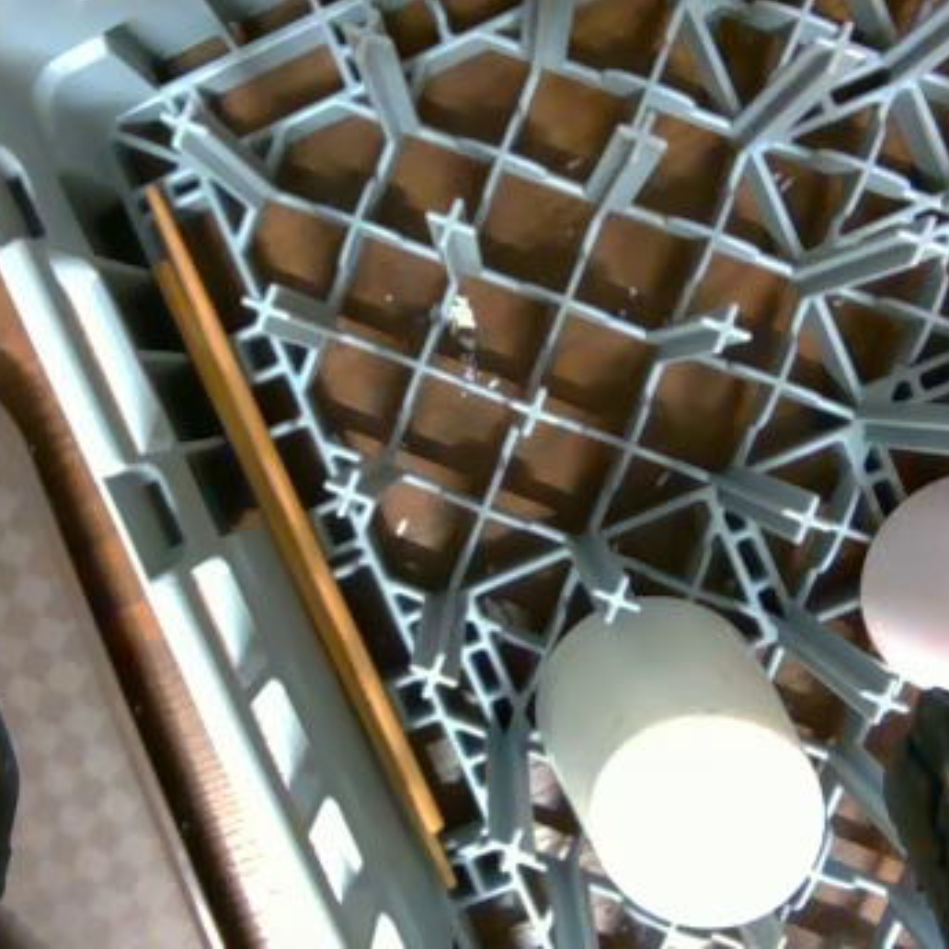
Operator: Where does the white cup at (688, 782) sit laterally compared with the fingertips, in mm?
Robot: Seen from the wrist camera, the white cup at (688, 782) is offset from the fingertips by 61 mm to the right.
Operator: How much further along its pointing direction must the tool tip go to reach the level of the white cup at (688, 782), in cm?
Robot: The gripper's remaining advance to be level with the white cup at (688, 782) is 9.4 cm.
